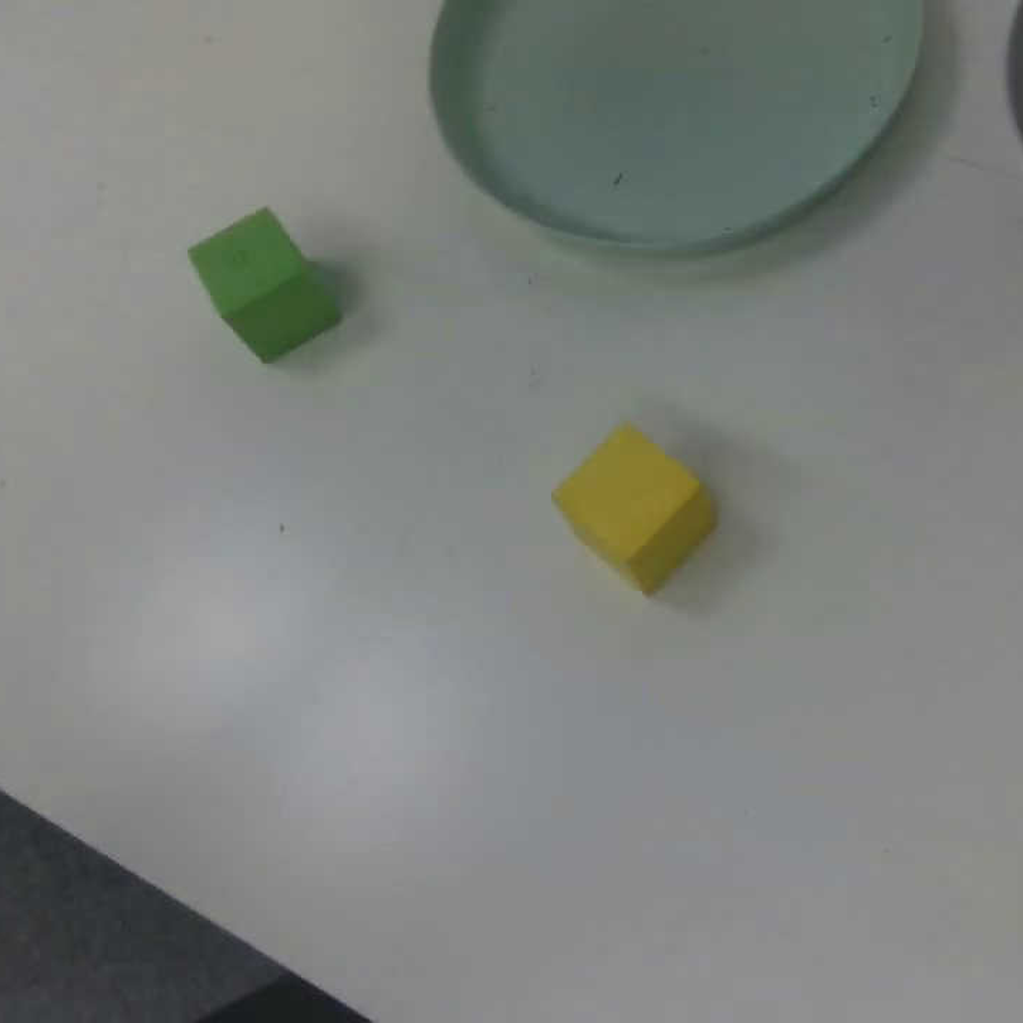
in this photo, which way does the green cube @ column 272, row 296 have to slide to end up at the yellow cube @ column 631, row 499: right or left?
[a] left
[b] right
Answer: [b] right
Is the measured width of the yellow cube @ column 631, row 499 above 20 mm?
[a] No
[b] Yes
Answer: [b] Yes
which way does the yellow cube @ column 631, row 499 move in the image to get to the green cube @ column 272, row 296, up or down?
[a] down
[b] up
Answer: [b] up
Is the green cube @ column 272, row 296 slimmer than 20 mm?
[a] Yes
[b] No
Answer: [b] No
